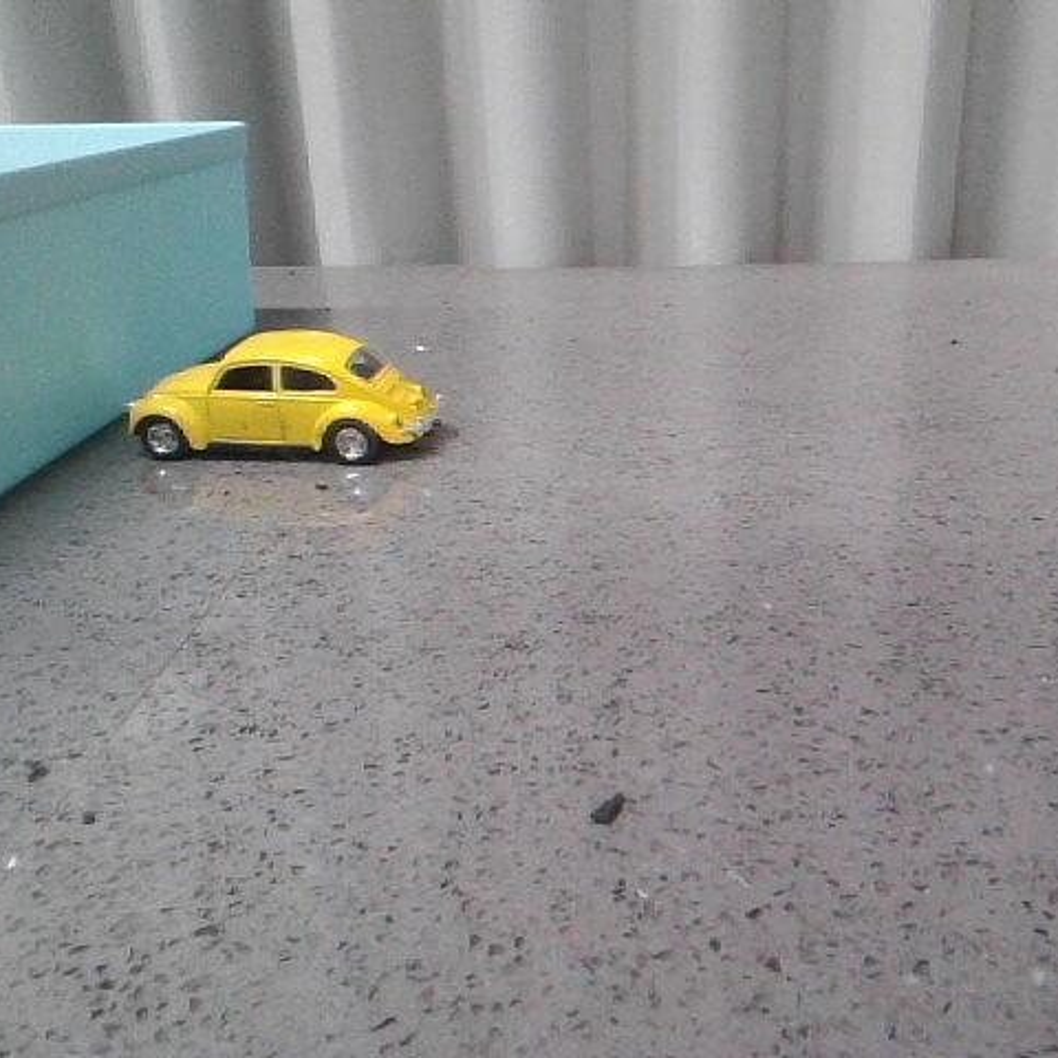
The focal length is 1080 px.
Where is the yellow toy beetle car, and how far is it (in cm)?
(329, 391), 37.9 cm
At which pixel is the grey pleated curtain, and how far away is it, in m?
(378, 131), 0.716 m
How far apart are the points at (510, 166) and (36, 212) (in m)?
0.372
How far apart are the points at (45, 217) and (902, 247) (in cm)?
51.2
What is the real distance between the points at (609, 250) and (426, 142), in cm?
14.7
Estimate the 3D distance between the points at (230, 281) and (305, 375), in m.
0.185
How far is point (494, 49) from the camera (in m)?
0.676
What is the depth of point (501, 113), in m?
0.689
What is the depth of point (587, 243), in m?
0.762
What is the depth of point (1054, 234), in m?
0.730
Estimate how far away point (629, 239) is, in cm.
79.7
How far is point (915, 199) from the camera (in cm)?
70.7
